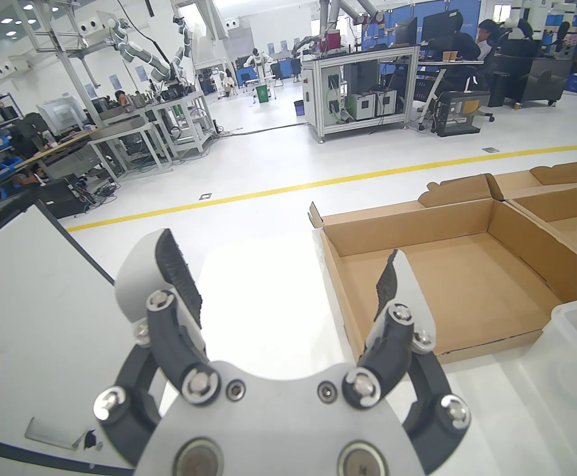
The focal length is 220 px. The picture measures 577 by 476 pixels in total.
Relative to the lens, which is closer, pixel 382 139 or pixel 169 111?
pixel 382 139

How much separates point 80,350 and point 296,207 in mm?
1609

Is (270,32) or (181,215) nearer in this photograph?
(181,215)

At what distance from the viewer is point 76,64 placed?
311.9 centimetres

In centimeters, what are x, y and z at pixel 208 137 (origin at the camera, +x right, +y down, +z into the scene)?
(-121.0, -173.5, 354.6)

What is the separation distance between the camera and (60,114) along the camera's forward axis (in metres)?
2.69

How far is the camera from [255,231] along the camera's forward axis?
5.549ft

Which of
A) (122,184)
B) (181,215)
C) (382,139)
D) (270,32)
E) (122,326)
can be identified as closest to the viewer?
(122,326)

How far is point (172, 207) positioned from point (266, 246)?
212.8 centimetres

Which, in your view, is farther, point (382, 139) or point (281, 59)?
point (281, 59)

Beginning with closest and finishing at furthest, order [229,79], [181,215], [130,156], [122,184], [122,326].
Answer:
[122,326], [181,215], [122,184], [130,156], [229,79]

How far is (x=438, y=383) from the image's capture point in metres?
0.07

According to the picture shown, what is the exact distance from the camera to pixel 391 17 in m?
2.48

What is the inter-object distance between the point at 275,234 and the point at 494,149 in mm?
2415

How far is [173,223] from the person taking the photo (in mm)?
1987

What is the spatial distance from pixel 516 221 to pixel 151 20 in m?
5.87

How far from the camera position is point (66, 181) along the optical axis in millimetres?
2398

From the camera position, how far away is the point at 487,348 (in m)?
0.23

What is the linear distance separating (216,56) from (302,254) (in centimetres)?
742.7

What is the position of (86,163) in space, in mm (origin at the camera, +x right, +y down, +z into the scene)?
(-2928, -1171, 3075)

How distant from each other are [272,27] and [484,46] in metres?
4.62

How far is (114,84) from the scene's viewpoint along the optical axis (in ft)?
11.48

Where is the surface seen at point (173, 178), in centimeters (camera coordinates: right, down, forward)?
(-145.5, -85.0, 287.2)
